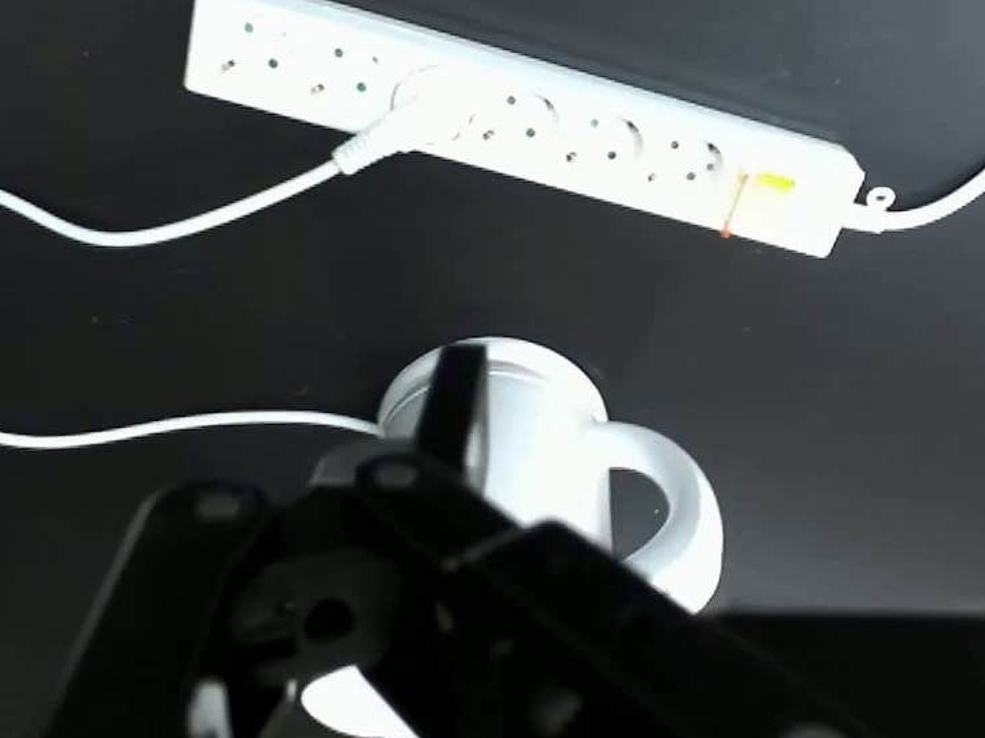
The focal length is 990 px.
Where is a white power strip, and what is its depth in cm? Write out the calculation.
Pixel: (305, 58)
Opposite edges: (191, 27), (849, 205)
Span in the image = √((849 - 191)² + (205 - 27)²) = 682 px
Physical span ≈ 32.4 cm
Depth = focal length × physical span / span in the image = 990 × 32.4 / 682 = 47.0 cm
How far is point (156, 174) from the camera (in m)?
0.514
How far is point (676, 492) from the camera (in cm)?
48.9
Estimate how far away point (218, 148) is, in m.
0.509
